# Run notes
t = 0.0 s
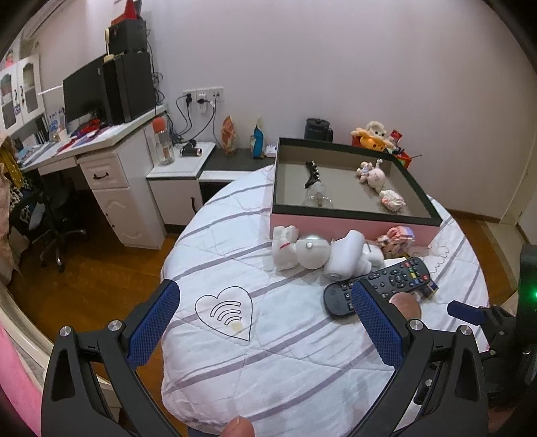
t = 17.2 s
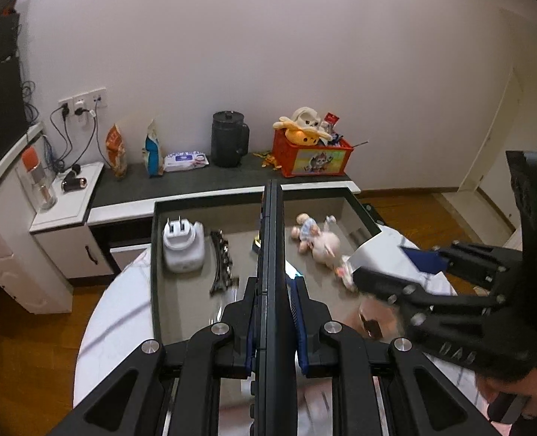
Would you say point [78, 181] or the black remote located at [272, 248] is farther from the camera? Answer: point [78, 181]
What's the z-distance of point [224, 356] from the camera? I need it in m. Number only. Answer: 0.065
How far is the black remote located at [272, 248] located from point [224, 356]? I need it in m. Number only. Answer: 0.058
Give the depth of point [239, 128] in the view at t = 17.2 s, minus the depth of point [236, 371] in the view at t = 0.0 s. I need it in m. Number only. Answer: 0.700
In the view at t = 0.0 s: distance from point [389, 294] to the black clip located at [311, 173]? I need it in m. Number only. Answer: 0.273
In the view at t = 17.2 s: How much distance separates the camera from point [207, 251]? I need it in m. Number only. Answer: 0.289
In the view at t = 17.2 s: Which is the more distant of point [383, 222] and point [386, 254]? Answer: point [383, 222]
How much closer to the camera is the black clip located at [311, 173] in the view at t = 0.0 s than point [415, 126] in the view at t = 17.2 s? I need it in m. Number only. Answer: 0.927
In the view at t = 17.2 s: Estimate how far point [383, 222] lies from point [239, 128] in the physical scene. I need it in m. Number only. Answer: 1.212
